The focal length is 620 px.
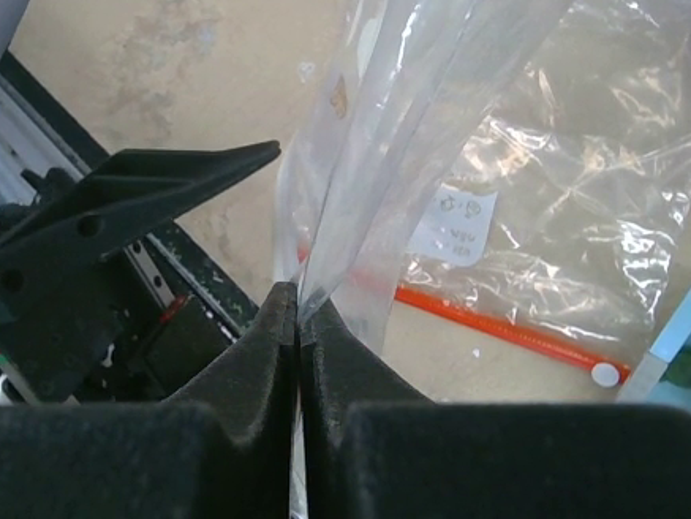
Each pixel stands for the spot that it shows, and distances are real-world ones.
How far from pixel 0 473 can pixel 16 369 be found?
0.674ft

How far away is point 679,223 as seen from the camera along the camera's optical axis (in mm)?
390

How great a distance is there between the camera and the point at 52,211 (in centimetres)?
23.0

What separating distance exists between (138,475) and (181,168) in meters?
0.235

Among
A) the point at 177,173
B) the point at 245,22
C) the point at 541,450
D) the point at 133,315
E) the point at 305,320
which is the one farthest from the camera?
the point at 245,22

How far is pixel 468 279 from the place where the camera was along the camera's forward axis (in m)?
0.444

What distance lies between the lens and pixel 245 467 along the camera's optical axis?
0.158 ft

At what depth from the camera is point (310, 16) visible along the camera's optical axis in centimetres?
48.8

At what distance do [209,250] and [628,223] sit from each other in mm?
331

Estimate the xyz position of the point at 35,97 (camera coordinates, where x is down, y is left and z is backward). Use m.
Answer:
(-0.173, 0.332, -0.633)

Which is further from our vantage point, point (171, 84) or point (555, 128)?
point (171, 84)

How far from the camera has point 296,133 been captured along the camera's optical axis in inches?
19.37

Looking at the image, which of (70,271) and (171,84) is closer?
(70,271)

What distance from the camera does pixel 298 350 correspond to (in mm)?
102

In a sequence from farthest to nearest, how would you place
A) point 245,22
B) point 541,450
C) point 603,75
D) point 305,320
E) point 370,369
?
point 245,22 > point 603,75 > point 305,320 > point 370,369 > point 541,450

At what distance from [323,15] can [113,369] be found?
0.336m

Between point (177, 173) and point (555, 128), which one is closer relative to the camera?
point (177, 173)

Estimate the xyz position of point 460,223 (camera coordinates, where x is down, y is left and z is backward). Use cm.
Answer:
(-2.5, -8.0, -44.3)

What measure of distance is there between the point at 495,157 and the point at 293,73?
0.179 m

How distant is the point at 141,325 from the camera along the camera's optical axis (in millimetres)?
286

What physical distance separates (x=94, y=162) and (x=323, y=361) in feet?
1.883

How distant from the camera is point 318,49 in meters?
0.486

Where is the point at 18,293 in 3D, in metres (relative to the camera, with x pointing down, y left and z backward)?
(0.012, 0.113, -0.207)
